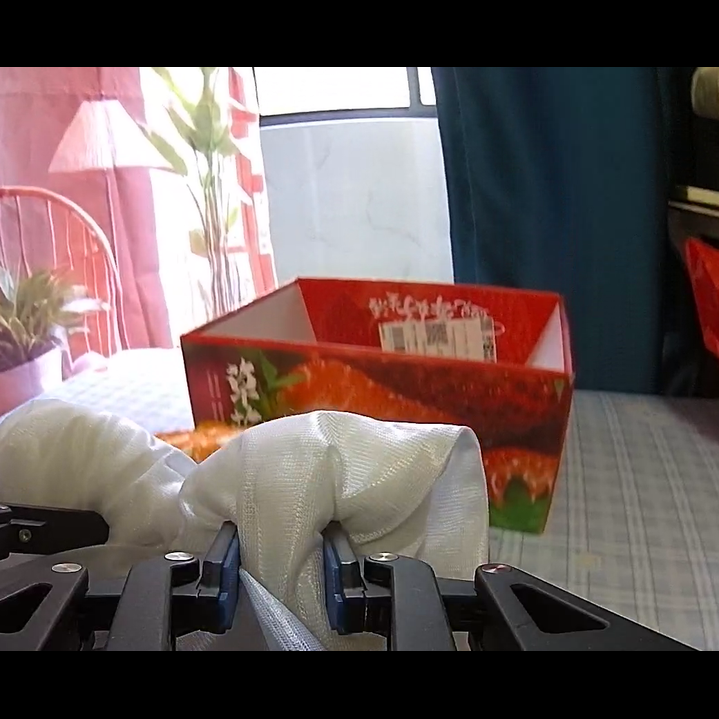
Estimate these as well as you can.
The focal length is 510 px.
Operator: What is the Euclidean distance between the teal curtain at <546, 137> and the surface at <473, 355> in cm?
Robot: Looks like 27.8 cm.
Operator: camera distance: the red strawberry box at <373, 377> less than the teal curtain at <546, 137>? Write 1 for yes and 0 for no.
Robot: 1
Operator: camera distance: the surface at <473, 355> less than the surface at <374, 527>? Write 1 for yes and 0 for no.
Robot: 0
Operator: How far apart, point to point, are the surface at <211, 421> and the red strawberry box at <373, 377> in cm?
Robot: 16.1 cm
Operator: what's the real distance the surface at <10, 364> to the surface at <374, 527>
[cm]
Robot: Straight line: 67.5 cm.
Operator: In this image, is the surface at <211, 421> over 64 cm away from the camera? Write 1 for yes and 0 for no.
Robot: 0
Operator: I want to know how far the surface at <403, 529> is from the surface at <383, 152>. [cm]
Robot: Somewhere around 215.6 cm.
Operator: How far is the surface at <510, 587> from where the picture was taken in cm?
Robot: Looks like 8.1 cm.
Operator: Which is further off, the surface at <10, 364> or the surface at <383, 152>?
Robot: The surface at <383, 152>, it's more distant.
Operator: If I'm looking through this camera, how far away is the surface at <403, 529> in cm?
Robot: About 14.1 cm.
